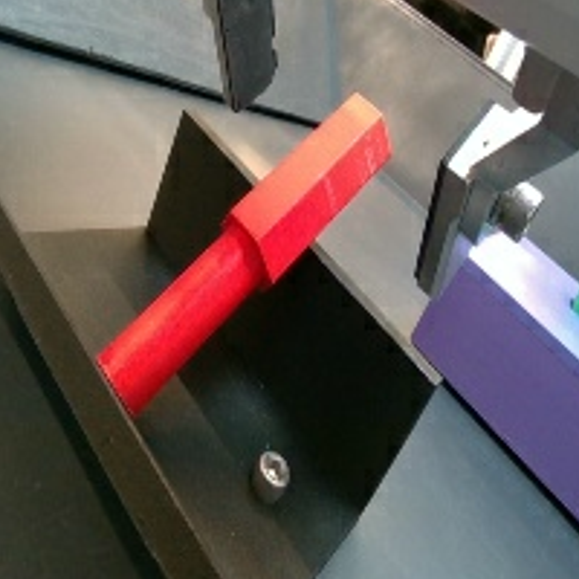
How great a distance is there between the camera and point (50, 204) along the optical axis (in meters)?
0.181

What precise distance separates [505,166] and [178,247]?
12.5cm

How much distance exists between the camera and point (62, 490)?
110 millimetres

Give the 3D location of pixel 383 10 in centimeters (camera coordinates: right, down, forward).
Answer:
(12.4, -27.5, 57.3)

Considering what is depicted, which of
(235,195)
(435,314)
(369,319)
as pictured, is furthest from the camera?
(435,314)

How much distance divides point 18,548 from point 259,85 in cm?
12.7

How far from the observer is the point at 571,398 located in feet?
0.707

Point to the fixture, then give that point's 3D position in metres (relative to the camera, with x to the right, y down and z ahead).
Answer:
[209,441], at (-0.023, 0.033, 0.132)

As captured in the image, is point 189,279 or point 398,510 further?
point 398,510

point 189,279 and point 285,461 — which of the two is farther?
point 285,461

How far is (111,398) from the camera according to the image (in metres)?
0.083

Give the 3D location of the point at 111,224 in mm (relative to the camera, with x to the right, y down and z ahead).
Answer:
(-75, -21, 193)

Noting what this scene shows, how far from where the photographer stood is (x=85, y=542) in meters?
0.105

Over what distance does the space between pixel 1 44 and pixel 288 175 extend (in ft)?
0.697

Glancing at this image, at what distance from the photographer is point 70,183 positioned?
19.7cm

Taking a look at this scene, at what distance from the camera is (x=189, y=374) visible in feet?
0.479

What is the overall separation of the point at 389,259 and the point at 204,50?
20.4 cm

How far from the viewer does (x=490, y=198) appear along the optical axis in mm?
98
